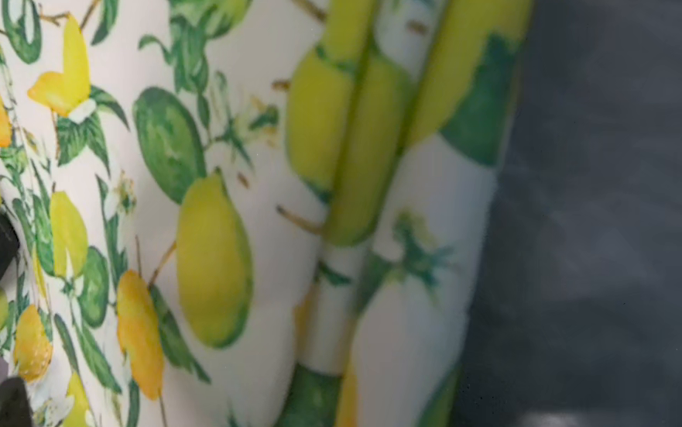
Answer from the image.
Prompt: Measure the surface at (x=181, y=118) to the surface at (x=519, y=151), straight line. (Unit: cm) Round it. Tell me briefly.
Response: Approximately 5 cm.

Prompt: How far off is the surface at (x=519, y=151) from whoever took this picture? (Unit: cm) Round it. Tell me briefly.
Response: It's roughly 8 cm from the lens.

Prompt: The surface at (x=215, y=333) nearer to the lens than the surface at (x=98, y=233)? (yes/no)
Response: yes

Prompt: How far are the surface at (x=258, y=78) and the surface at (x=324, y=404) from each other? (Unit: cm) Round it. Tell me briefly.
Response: They're about 5 cm apart.

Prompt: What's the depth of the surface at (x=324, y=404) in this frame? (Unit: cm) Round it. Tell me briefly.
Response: 8 cm or so.

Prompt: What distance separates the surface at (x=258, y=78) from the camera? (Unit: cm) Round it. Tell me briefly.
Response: Roughly 6 cm from the viewpoint.

